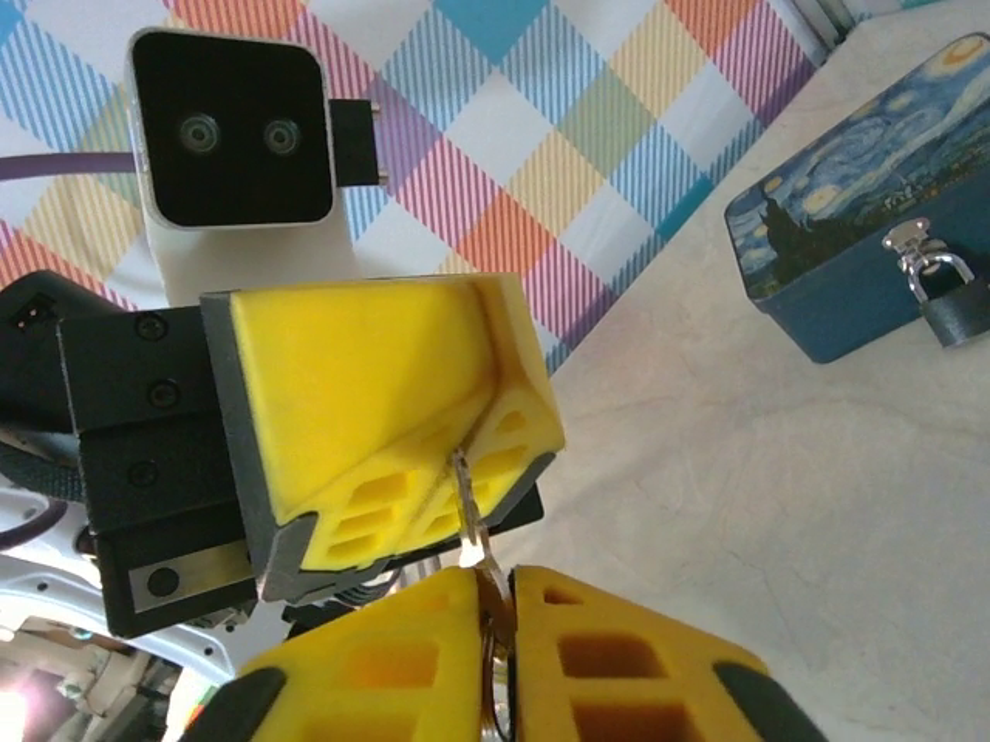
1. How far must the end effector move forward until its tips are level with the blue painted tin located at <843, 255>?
0.269 metres.
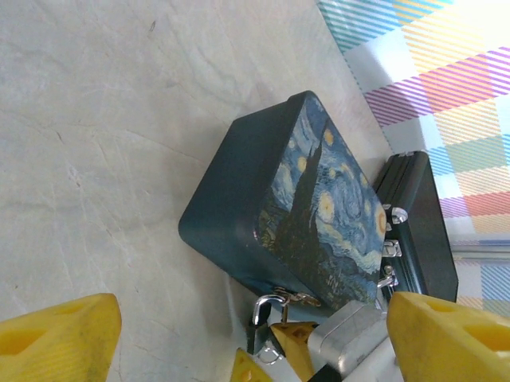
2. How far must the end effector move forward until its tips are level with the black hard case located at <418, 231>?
0.300 metres.
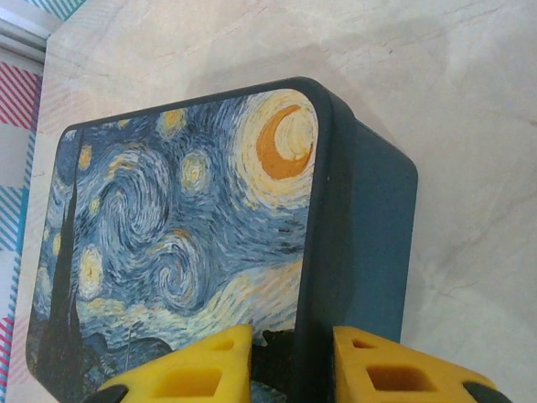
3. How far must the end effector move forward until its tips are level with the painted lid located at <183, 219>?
0.036 metres.
